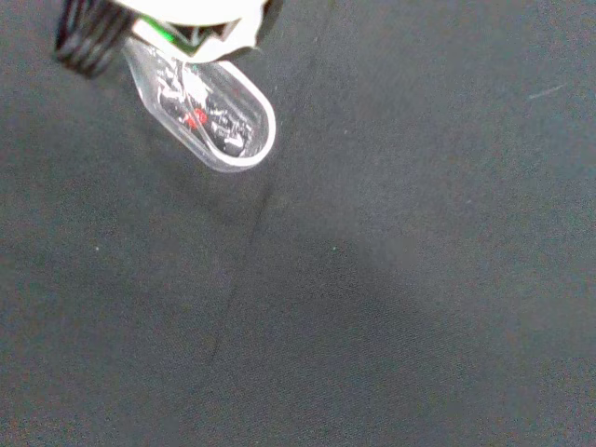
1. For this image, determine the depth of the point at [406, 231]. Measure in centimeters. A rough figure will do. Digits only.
27
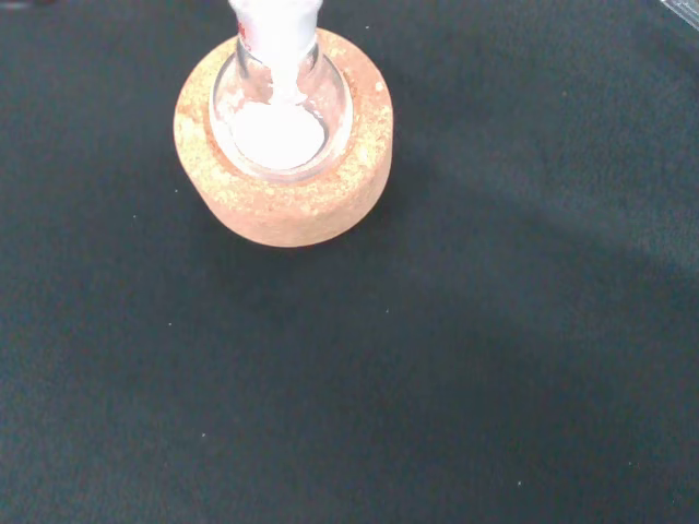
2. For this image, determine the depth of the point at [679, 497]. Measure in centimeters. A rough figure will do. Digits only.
23
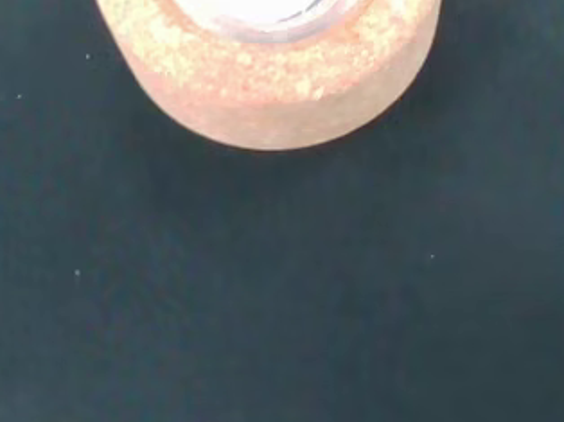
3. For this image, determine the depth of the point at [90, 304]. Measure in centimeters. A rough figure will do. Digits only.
25
